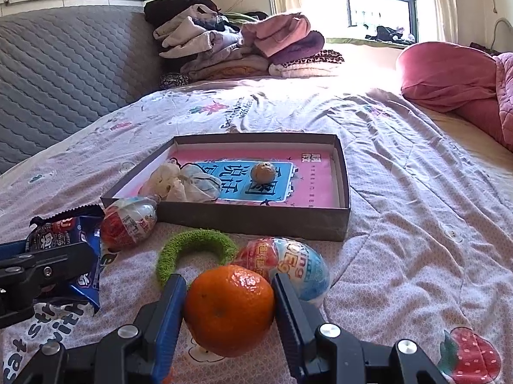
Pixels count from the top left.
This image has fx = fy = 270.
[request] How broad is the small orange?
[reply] 3.6 cm
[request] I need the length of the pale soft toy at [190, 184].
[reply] 9.1 cm
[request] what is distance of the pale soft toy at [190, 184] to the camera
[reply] 32.4 cm
